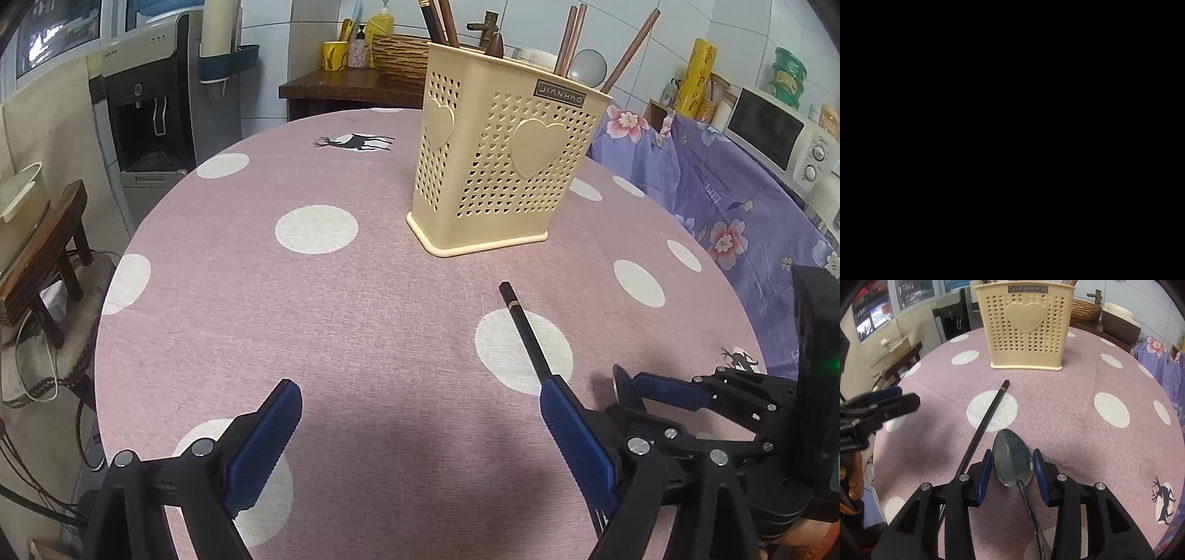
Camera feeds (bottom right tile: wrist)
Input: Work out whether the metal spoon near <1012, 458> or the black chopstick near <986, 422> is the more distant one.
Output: black chopstick
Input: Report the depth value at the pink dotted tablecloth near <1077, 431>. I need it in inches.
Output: 6
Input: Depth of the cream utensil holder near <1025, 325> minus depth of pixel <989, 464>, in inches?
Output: 2
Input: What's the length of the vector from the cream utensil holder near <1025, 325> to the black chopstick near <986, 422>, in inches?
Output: 6
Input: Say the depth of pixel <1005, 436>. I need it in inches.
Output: 5
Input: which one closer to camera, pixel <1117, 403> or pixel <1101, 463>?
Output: pixel <1101, 463>
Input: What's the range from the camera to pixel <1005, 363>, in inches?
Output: 9
